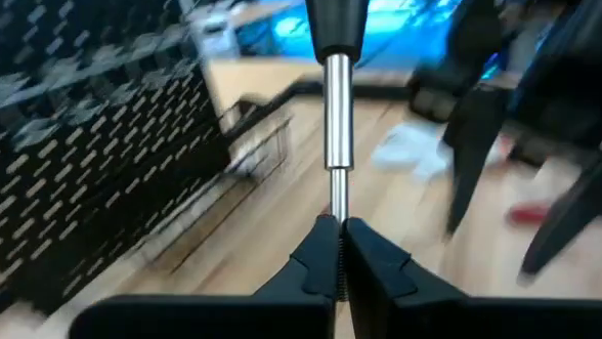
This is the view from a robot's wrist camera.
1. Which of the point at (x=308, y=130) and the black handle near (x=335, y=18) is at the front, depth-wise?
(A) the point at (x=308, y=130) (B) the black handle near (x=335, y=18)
B
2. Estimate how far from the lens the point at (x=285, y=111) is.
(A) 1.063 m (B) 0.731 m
B
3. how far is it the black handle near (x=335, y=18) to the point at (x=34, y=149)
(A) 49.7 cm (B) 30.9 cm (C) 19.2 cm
B
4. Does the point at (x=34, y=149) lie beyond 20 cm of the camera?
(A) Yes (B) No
A
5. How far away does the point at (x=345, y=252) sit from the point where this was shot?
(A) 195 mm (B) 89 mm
B
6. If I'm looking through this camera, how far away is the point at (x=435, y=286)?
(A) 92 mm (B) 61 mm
B
